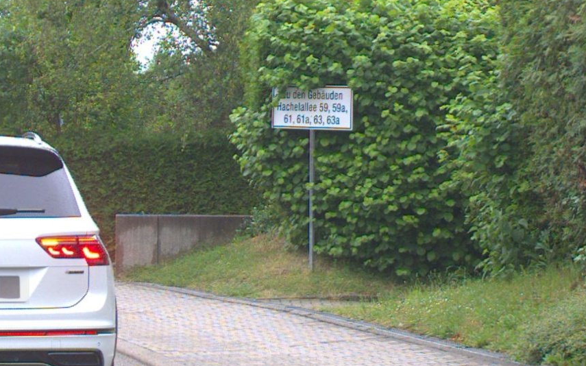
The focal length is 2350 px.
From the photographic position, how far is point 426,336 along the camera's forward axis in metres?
18.8

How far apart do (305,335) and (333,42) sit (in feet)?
17.5

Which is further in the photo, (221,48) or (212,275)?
(221,48)

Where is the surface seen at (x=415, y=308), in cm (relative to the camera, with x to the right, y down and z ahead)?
(107, 108, 2045)

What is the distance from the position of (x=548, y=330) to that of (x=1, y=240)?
5.11m

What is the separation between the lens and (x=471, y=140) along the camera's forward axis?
23723 millimetres

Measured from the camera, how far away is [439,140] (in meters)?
23.8

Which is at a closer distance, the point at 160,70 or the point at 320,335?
the point at 320,335

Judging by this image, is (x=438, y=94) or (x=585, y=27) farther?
(x=438, y=94)

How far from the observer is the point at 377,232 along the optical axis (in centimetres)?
2420

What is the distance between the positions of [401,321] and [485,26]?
15.9 feet

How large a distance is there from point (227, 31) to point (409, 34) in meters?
10.0

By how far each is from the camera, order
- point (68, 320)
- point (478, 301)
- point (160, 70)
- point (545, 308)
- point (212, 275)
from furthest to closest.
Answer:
1. point (160, 70)
2. point (212, 275)
3. point (478, 301)
4. point (545, 308)
5. point (68, 320)

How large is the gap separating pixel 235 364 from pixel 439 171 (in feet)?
22.5

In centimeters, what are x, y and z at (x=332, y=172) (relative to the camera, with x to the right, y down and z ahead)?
(40, -11, 2453)

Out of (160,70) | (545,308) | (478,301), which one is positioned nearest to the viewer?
(545,308)

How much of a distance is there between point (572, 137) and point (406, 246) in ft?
16.0

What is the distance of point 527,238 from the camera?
20046 millimetres

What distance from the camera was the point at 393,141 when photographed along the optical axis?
78.8ft

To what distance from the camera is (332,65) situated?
2420 centimetres

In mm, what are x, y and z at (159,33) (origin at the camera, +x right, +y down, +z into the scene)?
(-1897, -2108, 33268)

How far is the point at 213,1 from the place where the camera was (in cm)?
3407

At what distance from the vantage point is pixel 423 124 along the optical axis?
23.8 meters
